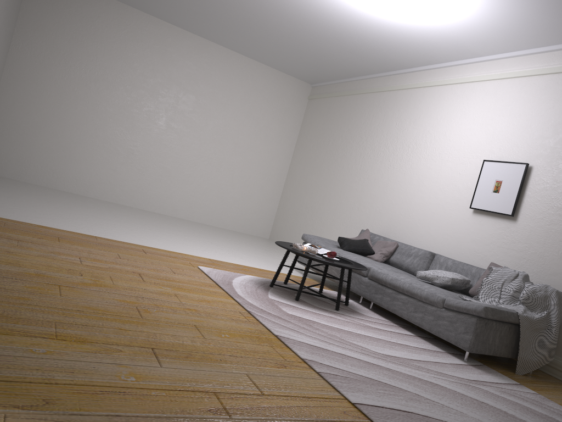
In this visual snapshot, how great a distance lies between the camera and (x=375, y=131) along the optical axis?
298 inches

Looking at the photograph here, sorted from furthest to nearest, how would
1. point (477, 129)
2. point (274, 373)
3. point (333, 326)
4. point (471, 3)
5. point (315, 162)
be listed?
point (315, 162)
point (477, 129)
point (471, 3)
point (333, 326)
point (274, 373)

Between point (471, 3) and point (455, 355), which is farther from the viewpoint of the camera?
point (471, 3)

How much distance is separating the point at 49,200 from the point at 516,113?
5.89 meters

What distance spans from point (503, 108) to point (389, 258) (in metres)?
2.18

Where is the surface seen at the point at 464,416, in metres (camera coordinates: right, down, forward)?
(0.89, 1.11, 2.63)

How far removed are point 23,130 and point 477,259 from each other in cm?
686

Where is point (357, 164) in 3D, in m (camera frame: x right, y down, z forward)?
(0.91, -0.76, 7.79)

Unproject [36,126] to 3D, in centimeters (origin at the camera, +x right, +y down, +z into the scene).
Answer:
(-415, -133, 763)

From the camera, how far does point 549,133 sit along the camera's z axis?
196 inches

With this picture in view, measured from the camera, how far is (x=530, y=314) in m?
4.12

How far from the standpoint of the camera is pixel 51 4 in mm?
7478

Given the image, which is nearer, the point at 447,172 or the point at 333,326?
the point at 333,326

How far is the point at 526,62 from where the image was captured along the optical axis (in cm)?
543

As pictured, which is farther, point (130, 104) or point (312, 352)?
point (130, 104)

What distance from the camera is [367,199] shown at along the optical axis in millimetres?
7333

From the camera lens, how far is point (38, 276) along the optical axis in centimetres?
299

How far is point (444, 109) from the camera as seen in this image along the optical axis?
6.37 metres

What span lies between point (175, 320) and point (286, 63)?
673cm

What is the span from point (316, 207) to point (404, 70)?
2.73 meters

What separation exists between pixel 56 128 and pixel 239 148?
3.11 meters

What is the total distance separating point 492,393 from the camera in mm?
3221

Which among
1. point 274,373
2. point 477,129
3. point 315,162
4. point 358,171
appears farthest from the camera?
point 315,162
